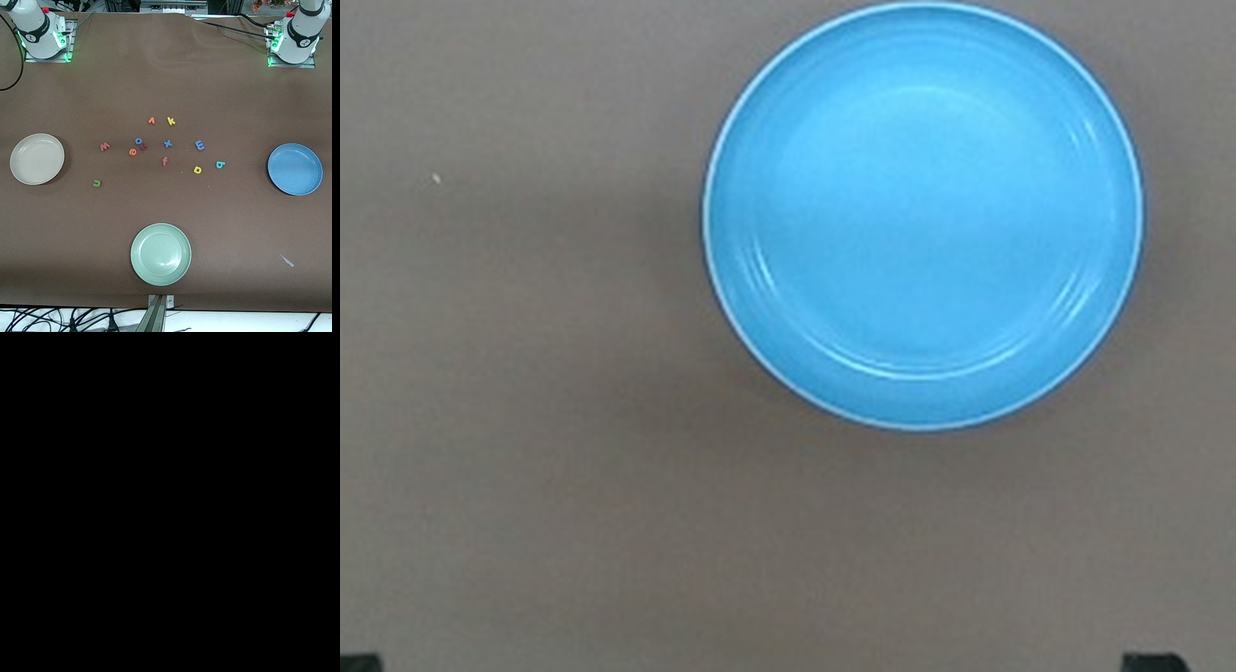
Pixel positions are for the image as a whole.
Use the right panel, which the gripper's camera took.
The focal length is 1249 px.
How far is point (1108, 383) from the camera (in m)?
0.60
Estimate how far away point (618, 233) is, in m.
0.58
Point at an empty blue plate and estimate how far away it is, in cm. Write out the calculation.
Pixel: (919, 213)
Edge pixels: (705, 215), (1144, 215)
Span in pixels = 1144 - 705 = 439 px
Physical span ≈ 19.8 cm
Depth = focal length · physical span / span in pixels = 1249 · 19.8 / 439 = 56.3 cm
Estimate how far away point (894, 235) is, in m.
0.58
